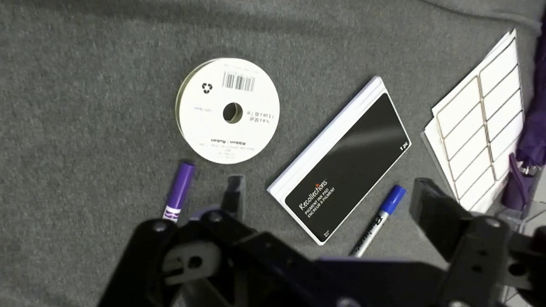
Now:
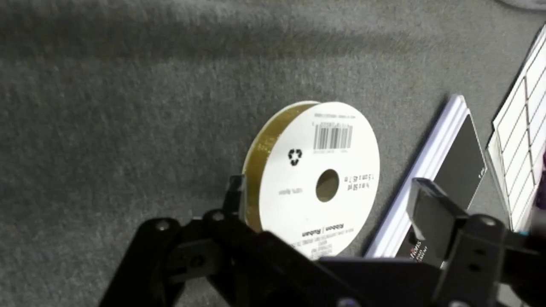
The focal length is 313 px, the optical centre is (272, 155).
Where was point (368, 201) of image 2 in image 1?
[268, 132]
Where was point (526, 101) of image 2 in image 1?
[481, 99]
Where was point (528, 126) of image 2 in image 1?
[485, 122]
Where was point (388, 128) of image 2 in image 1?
[305, 90]
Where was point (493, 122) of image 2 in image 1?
[432, 109]
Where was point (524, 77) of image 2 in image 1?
[476, 76]
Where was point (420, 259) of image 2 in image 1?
[328, 196]
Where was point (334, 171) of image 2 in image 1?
[238, 105]
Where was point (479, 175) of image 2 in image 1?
[401, 148]
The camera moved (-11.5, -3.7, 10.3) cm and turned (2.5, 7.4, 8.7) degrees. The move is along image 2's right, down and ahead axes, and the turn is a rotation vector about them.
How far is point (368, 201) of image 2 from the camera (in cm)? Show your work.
Match in image 1: (268, 132)
Lens distortion: small
Corrected for the turn = (268, 132) rotated by (-2.5, -7.4, -8.7) degrees = (225, 149)
Parallax in x = 225 − 368 = -143 px
Pixels from centre = 225 − 272 = -47 px
Depth = (focal length × move right − pixels from centre × move ahead) / parallax = (313 × (-11.5) − (-47) × 10.3) / (-143) = (-3599.5 − (-484.1)) / (-143) = -3115.4 / (-143) = 21.8 cm
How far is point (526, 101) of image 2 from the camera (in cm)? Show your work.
Match in image 1: (481, 99)
Lens distortion: small
Corrected for the turn = (481, 99) rotated by (-2.5, -7.4, -8.7) degrees = (417, 91)
Parallax in x = 417 − 526 = -109 px
Pixels from centre = 417 − 272 = 145 px
Depth = (focal length × move right − pixels from centre × move ahead) / parallax = (313 × (-11.5) − 145 × 10.3) / (-109) = (-3599.5 − 1493.5) / (-109) = -5093 / (-109) = 46.7 cm
